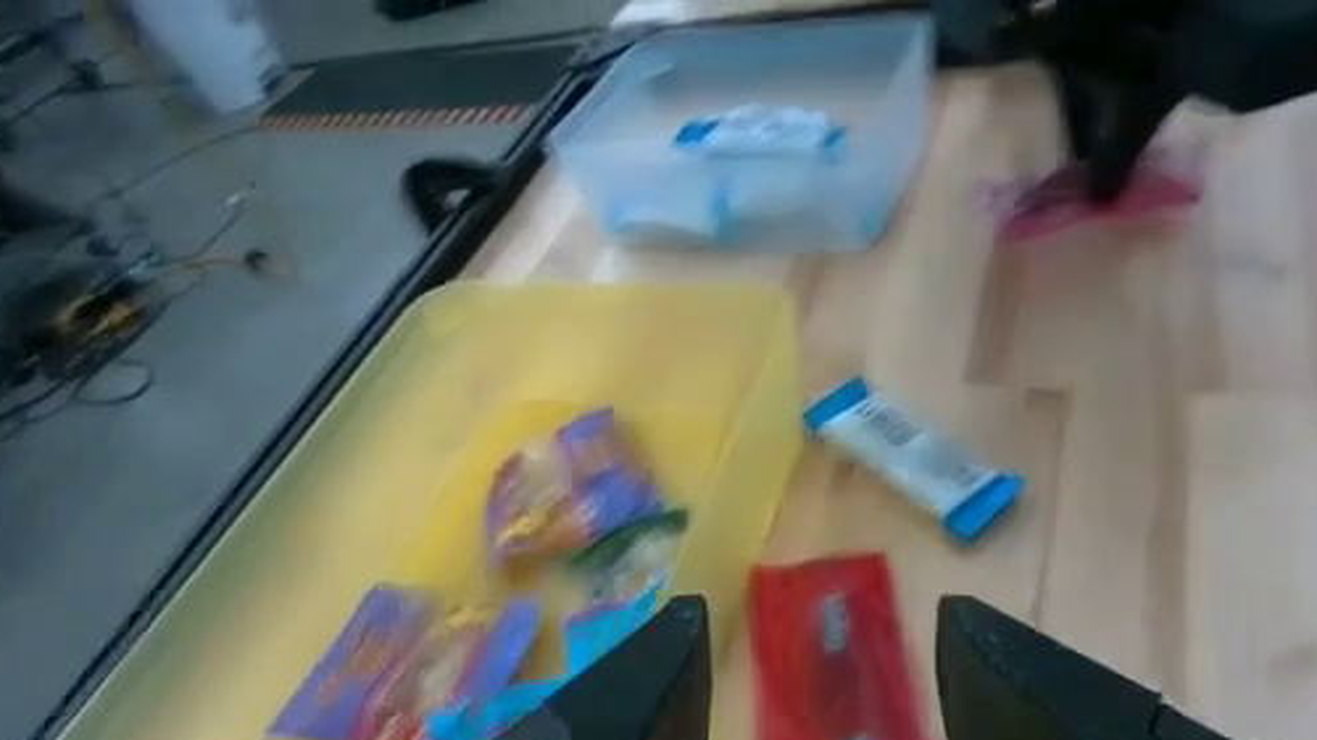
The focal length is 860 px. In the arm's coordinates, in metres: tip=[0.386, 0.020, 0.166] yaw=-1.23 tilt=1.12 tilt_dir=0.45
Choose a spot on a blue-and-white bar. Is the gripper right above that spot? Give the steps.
Blue-and-white bar: pixel (912, 454)
Spot straight below the gripper: below the image
Error right in the image ≈ 0.020 m
Error up in the image ≈ 0.175 m
Image right, in the arm's axes = (cos(yaw), sin(yaw)) = (cos(-1.23), sin(-1.23)) = (0.334, -0.942)
Image up, in the arm's axes = (-sin(yaw), cos(yaw)) = (0.942, 0.334)
Move = error right · image right + error up · image up = 0.020 · (0.334, -0.942) + 0.175 · (0.942, 0.334) = (0.172, 0.040) m
Goal = tip + move = (0.386, 0.020) + (0.172, 0.040) = (0.558, 0.060) m
Distance to move = √(0.172² + 0.040²) = 0.177 m
Lined up (within 0.02 m)? 0.177 ≥ 0.02, so no
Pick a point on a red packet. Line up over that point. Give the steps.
Red packet: pixel (833, 712)
Spot straight below the gripper: below the image
Error right in the image ≈ -0.019 m
Error up in the image ≈ 0.075 m
Image right, in the arm's axes = (cos(yaw), sin(yaw)) = (cos(-1.23), sin(-1.23)) = (0.334, -0.942)
Image up, in the arm's axes = (-sin(yaw), cos(yaw)) = (0.942, 0.334)
Move = error right · image right + error up · image up = -0.019 · (0.334, -0.942) + 0.075 · (0.942, 0.334) = (0.064, 0.043) m
Goal = tip + move = (0.386, 0.020) + (0.064, 0.043) = (0.450, 0.063) m
Distance to move = √(0.064² + 0.043²) = 0.077 m
Lined up before moving (within 0.02 m)? 0.077 ≥ 0.02, so no
